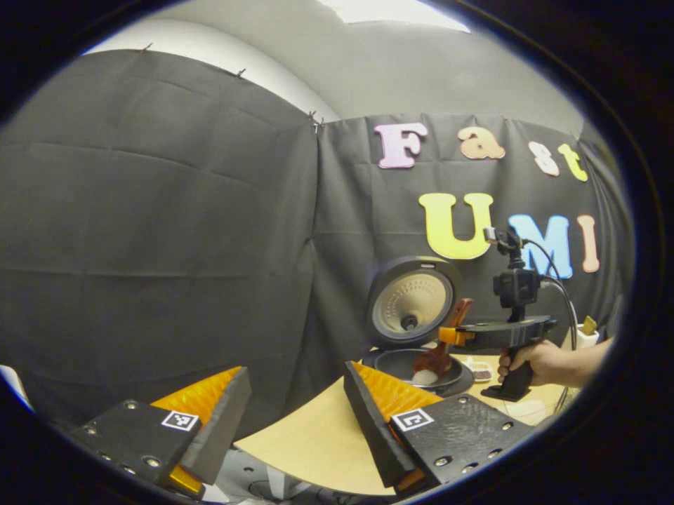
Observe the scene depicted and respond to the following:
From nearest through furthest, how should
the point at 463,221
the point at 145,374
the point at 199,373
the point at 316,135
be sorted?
the point at 145,374 → the point at 199,373 → the point at 463,221 → the point at 316,135

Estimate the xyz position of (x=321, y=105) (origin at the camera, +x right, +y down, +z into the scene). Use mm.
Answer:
(-95, -2245, 2422)

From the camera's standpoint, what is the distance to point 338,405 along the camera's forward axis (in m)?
0.436

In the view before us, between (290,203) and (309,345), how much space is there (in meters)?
0.859

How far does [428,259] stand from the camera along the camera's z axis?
1.628 ft

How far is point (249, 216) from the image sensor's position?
2.761 feet

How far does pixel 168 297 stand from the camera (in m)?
0.532

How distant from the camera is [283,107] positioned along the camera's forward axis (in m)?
1.066

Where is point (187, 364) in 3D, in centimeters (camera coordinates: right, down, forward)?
(-48.9, 44.1, 54.7)

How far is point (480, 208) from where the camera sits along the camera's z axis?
86.9 centimetres

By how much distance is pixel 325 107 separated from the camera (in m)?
2.489

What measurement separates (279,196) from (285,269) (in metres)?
0.394

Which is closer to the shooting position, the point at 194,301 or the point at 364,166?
the point at 194,301

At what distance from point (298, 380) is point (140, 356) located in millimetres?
860

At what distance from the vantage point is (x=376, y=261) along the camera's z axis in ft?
3.429

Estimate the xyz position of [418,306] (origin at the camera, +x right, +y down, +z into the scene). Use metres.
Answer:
(0.226, 0.161, 0.567)

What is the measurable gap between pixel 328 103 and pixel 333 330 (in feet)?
10.672

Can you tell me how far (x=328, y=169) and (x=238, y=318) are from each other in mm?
1007

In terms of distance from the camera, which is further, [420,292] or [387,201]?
[387,201]

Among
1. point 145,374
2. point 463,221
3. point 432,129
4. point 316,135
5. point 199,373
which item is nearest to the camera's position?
point 145,374

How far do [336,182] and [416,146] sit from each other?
0.517 metres

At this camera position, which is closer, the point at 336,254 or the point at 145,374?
the point at 145,374

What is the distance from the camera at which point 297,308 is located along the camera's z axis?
1.042 m
